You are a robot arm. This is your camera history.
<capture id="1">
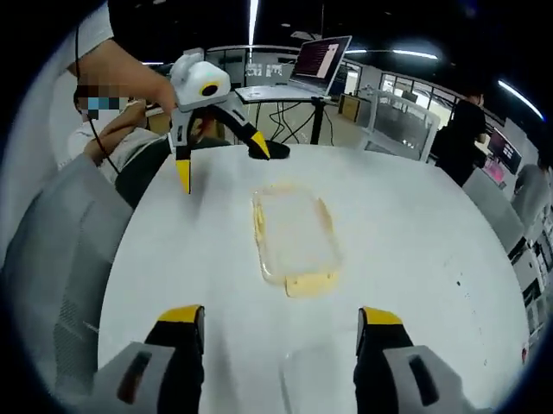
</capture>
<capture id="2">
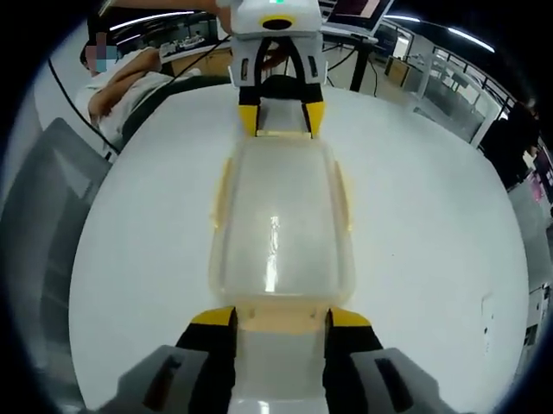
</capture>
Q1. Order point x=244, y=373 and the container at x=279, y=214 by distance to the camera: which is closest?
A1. point x=244, y=373

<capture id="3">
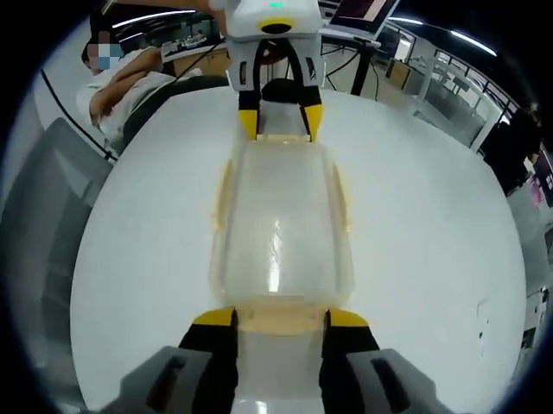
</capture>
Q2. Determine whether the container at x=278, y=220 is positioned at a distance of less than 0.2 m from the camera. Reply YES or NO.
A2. YES

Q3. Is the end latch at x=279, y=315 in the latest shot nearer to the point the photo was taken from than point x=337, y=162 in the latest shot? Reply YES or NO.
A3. YES

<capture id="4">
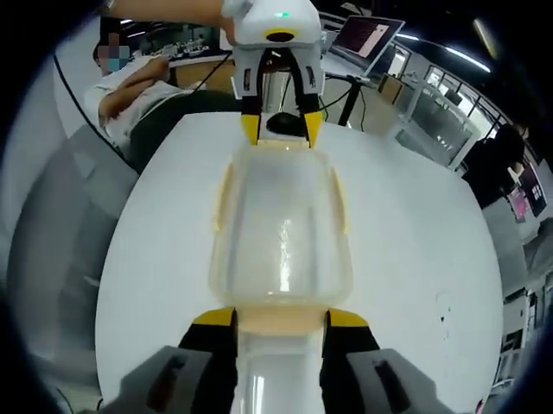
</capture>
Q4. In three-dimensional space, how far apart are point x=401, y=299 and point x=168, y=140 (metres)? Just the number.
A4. 0.548

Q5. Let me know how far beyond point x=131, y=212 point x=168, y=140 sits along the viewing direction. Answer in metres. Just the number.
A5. 0.100

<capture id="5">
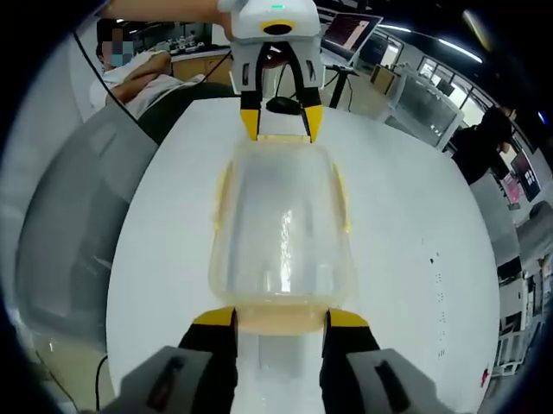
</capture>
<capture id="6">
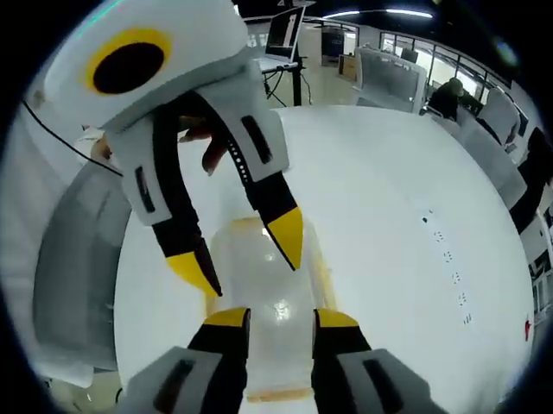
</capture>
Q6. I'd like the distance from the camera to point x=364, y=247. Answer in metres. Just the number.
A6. 0.233

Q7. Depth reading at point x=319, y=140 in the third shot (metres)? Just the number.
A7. 0.219

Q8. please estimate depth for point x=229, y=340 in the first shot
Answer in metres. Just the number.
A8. 0.154

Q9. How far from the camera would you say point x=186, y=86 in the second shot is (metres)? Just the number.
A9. 0.535

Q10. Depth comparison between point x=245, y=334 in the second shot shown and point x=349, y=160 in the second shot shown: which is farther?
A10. point x=349, y=160 in the second shot shown

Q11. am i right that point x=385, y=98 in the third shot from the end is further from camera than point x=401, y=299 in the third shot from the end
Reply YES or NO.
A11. YES

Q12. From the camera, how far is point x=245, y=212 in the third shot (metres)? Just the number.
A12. 0.149

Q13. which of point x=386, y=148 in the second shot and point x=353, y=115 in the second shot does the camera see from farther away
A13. point x=353, y=115 in the second shot

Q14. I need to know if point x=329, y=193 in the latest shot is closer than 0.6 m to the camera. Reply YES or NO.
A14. YES

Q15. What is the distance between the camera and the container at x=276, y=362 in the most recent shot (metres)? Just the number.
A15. 0.163

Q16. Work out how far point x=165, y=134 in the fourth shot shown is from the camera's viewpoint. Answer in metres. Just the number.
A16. 0.573

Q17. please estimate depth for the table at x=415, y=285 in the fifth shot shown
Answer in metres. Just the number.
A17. 0.232

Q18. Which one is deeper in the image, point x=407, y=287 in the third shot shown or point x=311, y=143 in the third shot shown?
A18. point x=311, y=143 in the third shot shown

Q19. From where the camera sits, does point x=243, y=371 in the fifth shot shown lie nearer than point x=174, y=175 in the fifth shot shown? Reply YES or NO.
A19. YES

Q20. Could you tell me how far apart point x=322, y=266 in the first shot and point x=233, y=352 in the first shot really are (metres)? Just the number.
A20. 0.150

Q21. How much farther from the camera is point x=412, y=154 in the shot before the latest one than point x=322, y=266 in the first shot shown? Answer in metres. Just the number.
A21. 0.207

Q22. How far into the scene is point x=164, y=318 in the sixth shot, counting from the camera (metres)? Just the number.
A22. 0.197

